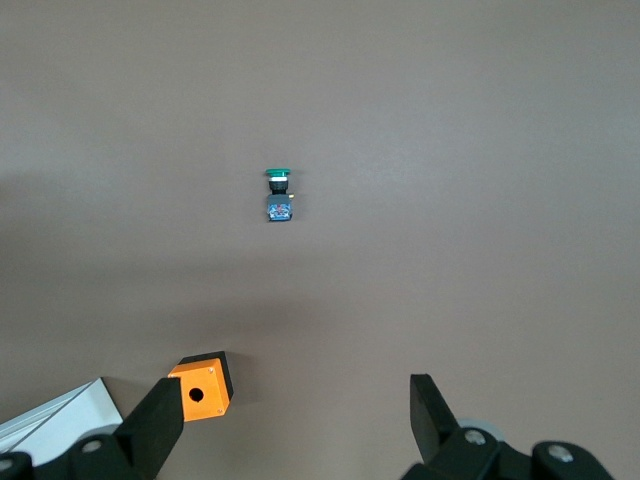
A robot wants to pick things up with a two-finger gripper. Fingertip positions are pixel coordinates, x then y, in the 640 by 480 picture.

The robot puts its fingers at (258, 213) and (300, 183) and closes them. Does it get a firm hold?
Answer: Yes

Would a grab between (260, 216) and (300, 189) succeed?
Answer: Yes

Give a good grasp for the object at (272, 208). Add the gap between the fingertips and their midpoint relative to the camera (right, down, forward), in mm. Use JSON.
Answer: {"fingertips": [[263, 194], [299, 194]], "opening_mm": 56, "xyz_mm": [-64, -73, 600]}

